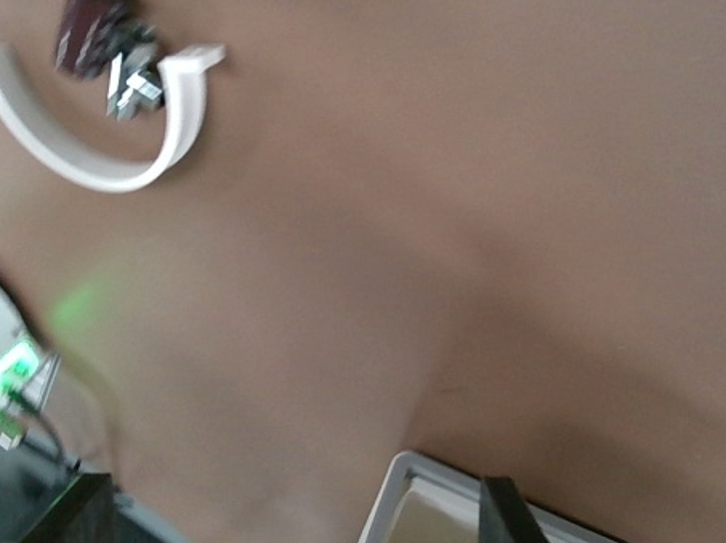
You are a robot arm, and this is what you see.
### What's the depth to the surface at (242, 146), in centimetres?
38.0 cm

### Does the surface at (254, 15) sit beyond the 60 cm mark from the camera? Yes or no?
no

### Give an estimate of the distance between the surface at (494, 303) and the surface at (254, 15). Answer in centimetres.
21.5 cm

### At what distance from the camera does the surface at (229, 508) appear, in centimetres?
66.9 cm

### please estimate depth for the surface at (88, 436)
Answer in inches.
27.3 in

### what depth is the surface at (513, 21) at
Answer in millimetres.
285 mm

